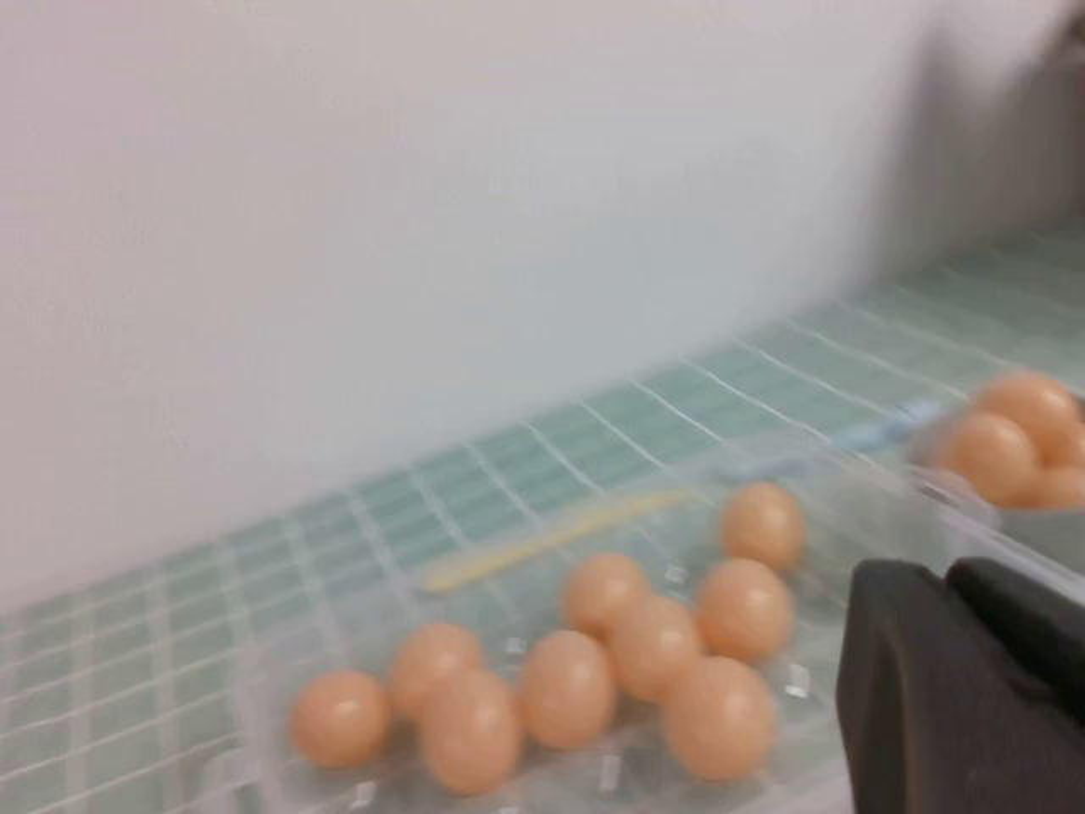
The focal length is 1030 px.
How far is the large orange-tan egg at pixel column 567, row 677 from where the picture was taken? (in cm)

43.5

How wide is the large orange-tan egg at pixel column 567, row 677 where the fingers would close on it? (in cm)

4.0

